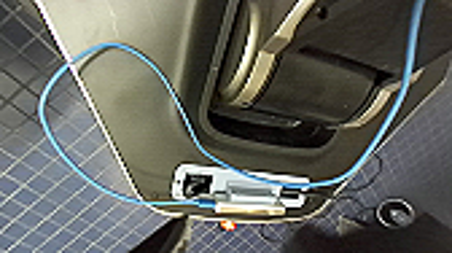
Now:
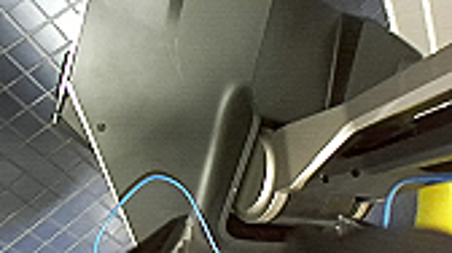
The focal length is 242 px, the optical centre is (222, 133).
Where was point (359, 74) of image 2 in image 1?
out of view
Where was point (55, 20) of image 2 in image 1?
out of view
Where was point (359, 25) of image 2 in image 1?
out of view
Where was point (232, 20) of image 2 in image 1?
out of view
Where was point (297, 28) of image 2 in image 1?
out of view
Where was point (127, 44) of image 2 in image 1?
out of view
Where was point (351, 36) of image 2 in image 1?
out of view
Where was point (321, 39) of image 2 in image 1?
out of view
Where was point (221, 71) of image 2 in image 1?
out of view
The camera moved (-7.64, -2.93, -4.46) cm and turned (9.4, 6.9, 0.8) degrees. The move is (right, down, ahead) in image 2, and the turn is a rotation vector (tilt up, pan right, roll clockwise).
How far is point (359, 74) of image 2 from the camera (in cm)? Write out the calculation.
Same point in image 1: out of view, so can't triangulate
Estimated depth: about 43.6 cm
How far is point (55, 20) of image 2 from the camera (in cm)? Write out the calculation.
Same point in image 1: out of view, so can't triangulate
Estimated depth: about 48.3 cm
